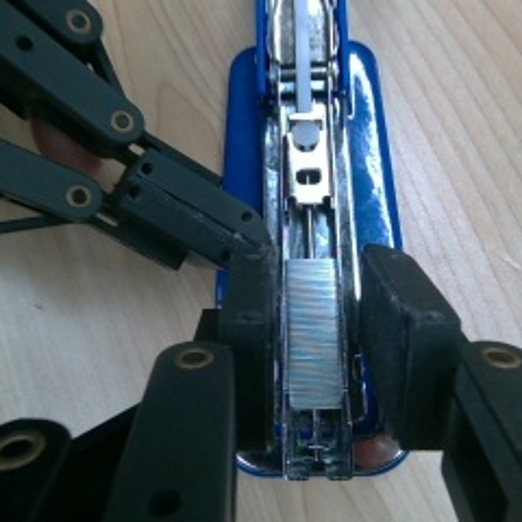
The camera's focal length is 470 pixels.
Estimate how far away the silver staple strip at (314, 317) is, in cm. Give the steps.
Physical size ≈ 3.0 cm
Edge pixels: (314, 259), (314, 407)
Size in the image = 407 - 259 = 148 px
Distance = focal length * physical size / size in the image = 470 * 3.0 / 148 = 9.5 cm
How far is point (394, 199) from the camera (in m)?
0.144
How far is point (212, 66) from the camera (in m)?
0.167
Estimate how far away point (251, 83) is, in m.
0.152
